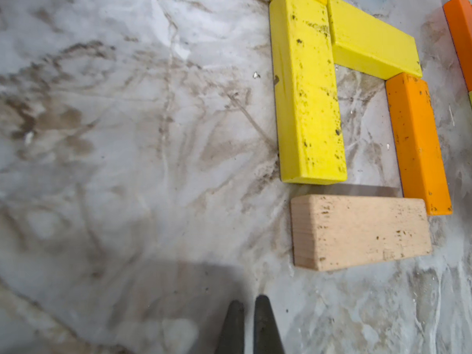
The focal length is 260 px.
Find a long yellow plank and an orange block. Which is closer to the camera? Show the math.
Long yellow plank: at (308, 116), depth ≈ 11.8 cm
Orange block: at (412, 118), depth ≈ 16.7 cm
Compare the depths: 11.8 < 16.7
Closer: long yellow plank
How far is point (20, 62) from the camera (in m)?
0.080
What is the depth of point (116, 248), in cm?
8.4
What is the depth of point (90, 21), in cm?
9.3
